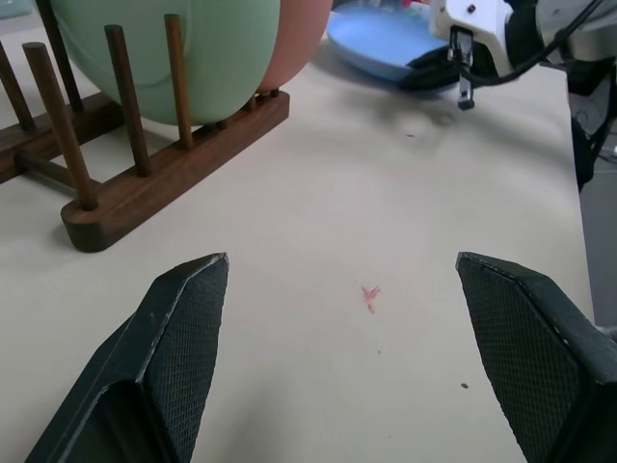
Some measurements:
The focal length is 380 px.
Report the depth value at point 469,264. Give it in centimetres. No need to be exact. 10
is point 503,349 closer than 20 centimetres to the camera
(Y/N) Y
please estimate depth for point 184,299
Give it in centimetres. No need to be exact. 7
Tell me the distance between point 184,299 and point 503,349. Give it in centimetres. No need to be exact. 7
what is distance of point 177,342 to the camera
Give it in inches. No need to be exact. 3
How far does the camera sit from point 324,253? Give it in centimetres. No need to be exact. 21
